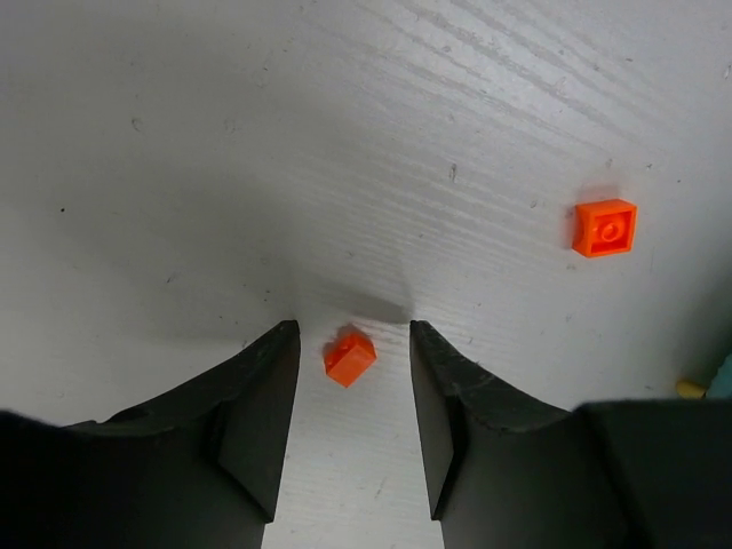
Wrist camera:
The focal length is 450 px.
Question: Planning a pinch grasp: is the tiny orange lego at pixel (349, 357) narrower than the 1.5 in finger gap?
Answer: Yes.

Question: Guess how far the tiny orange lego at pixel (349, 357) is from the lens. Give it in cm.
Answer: That's 15.1 cm.

